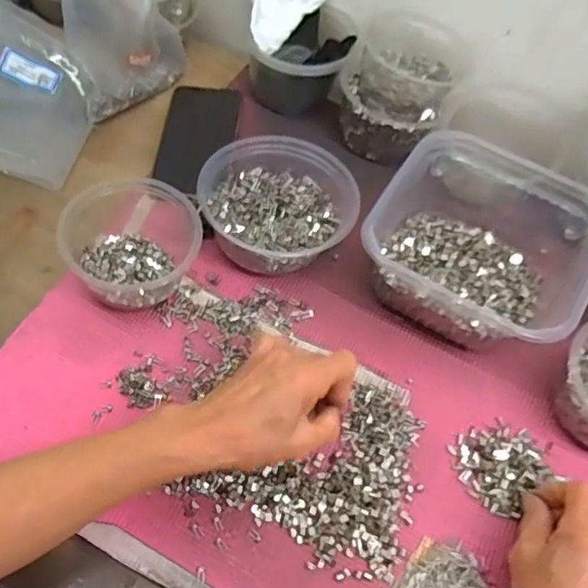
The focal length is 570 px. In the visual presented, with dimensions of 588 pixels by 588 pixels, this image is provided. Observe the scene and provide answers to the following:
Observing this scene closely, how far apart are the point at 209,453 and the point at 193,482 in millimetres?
79

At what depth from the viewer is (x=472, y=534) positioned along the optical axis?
0.438 meters

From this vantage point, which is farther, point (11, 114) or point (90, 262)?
point (11, 114)

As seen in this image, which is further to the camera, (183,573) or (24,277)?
(24,277)

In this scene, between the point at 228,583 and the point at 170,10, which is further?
the point at 170,10

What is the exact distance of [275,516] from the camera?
1.345 ft

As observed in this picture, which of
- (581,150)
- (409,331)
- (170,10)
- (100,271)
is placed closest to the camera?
(100,271)

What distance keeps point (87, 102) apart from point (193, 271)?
234mm

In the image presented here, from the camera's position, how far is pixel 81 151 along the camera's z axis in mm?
590

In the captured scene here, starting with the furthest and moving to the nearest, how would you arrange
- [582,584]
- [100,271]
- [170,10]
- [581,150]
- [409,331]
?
1. [170,10]
2. [581,150]
3. [409,331]
4. [100,271]
5. [582,584]

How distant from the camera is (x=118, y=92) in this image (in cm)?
62.2

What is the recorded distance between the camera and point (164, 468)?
0.334 metres

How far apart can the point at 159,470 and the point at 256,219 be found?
0.281m

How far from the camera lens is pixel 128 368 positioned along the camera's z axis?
1.495 ft

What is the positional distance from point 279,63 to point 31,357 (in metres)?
0.387

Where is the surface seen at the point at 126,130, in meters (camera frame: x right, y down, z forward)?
(-0.183, -0.170, 0.626)

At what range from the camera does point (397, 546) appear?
16.46 inches

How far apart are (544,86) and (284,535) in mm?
494

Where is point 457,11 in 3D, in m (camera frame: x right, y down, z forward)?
(0.141, -0.253, 0.631)

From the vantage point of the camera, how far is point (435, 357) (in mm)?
525

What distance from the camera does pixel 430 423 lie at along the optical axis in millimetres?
483

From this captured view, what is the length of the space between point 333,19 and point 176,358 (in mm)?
399

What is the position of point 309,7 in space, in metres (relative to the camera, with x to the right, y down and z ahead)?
(0.005, -0.283, 0.660)
